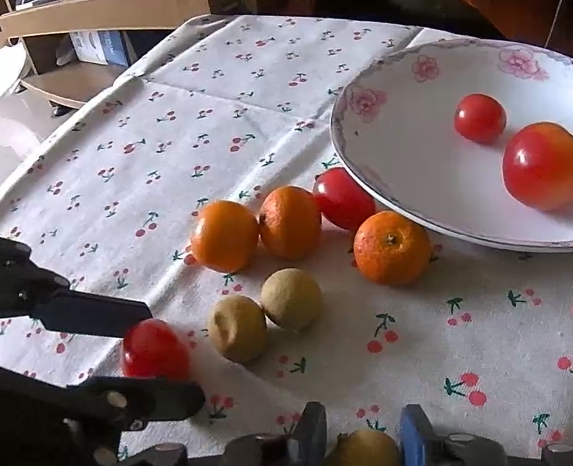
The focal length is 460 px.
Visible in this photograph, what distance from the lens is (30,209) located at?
0.309 meters

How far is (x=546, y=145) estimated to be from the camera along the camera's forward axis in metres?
0.180

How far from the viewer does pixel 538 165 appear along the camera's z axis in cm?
18.2

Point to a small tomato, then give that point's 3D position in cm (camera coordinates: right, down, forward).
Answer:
(478, 117), at (10.1, -6.5, 22.9)

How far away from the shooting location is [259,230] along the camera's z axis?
21.6cm

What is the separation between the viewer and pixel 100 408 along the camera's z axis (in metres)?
0.126

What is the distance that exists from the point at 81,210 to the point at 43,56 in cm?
86.2

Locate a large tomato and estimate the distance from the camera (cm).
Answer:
(546, 166), 18.0 cm

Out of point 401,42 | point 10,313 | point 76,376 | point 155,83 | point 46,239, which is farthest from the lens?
point 155,83

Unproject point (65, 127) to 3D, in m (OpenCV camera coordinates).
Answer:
(-0.195, -0.098, 0.366)

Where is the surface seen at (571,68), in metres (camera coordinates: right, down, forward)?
(0.174, -0.114, 0.241)

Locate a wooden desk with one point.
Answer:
(121, 13)

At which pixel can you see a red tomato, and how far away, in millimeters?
(155,348), 179 millimeters

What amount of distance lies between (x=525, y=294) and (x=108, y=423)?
170mm

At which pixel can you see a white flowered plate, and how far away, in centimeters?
(392, 163), 23.4 centimeters

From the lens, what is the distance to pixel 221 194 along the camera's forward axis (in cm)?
26.6

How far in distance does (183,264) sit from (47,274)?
76 millimetres

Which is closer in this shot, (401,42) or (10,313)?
(10,313)

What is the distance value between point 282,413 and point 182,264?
0.321 ft

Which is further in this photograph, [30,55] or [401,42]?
[30,55]

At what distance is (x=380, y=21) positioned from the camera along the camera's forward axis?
1.603 ft

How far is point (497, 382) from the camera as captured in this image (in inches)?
6.17
